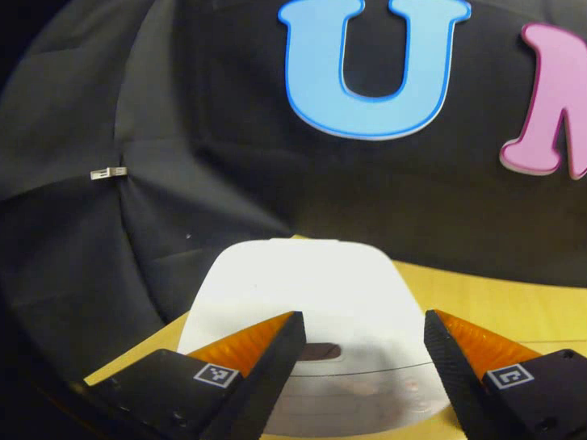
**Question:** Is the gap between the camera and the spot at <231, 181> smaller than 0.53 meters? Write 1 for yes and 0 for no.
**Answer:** 0

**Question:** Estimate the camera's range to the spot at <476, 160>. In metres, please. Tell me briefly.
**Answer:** Roughly 0.333 meters from the viewpoint.

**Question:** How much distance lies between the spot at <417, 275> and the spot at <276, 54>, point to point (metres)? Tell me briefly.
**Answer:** About 0.610 meters, straight-line.

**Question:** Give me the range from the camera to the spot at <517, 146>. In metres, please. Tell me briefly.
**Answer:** Around 0.277 meters.

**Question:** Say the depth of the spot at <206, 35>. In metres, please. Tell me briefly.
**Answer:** Depth: 0.451 meters.

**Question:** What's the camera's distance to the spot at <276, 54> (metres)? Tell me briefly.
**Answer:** Roughly 0.401 meters from the viewpoint.

